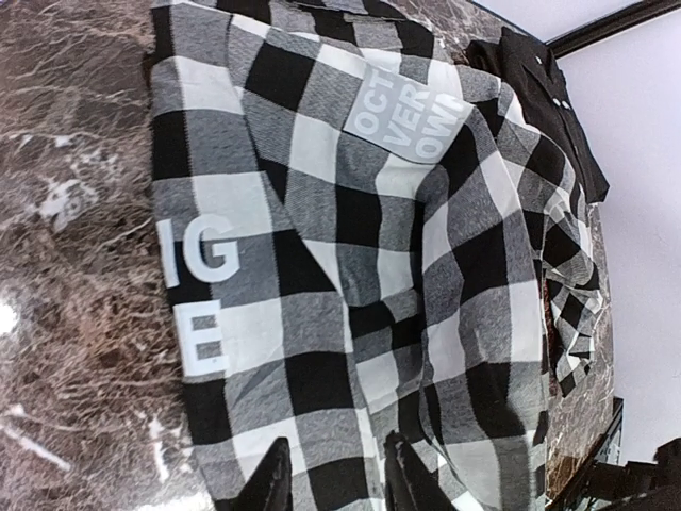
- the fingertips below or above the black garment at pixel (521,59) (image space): below
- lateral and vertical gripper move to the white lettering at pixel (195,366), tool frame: left 6.9 centimetres and down 2.9 centimetres
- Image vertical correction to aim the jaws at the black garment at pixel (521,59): up
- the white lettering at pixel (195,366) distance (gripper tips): 10.0 centimetres
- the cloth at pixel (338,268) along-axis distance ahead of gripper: 13.1 centimetres
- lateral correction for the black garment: right
